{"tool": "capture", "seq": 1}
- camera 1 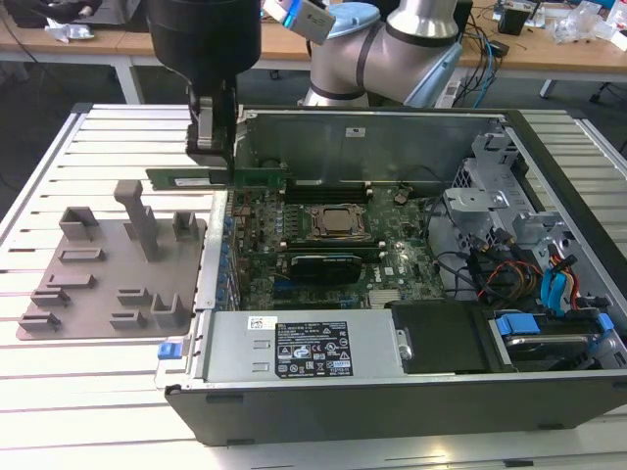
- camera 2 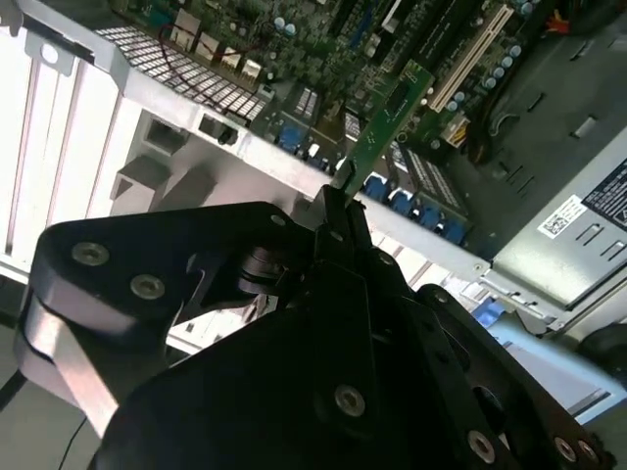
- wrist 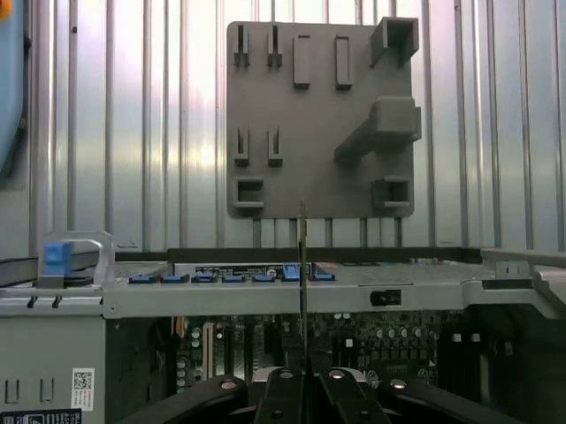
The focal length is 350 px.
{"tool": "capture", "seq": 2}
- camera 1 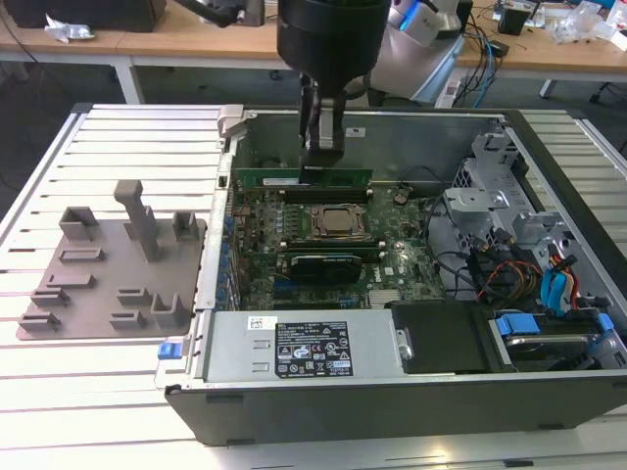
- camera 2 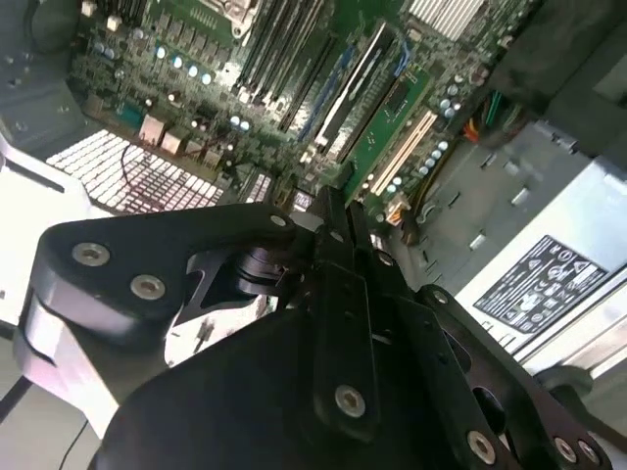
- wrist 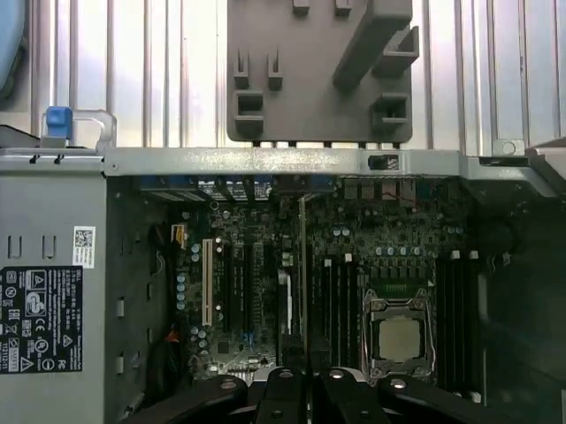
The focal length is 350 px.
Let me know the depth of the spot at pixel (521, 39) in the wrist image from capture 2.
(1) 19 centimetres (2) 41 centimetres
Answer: (2)
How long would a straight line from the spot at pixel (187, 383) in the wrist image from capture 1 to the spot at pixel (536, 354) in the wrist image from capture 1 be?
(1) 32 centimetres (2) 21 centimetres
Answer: (1)
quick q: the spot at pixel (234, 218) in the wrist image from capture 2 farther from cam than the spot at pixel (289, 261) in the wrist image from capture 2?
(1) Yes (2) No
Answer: (1)
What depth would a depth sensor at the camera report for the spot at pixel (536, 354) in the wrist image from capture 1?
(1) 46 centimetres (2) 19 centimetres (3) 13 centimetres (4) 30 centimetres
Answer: (4)
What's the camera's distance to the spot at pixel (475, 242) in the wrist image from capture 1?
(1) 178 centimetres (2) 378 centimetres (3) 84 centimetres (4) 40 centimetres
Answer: (4)
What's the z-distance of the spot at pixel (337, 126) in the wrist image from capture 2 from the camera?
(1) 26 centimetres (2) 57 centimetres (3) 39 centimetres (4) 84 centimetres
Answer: (3)
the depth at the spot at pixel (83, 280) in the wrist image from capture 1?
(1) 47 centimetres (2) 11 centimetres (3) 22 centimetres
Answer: (3)
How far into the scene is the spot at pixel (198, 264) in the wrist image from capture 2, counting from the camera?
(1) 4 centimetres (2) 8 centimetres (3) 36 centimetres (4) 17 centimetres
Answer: (3)
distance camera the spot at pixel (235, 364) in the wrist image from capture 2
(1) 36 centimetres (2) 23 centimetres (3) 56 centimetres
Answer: (1)
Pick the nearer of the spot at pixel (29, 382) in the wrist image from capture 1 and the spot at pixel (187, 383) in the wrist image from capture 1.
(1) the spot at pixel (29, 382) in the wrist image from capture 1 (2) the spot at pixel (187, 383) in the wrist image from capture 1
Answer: (1)
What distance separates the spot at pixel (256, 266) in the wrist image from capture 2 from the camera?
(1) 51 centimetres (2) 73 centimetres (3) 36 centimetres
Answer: (3)
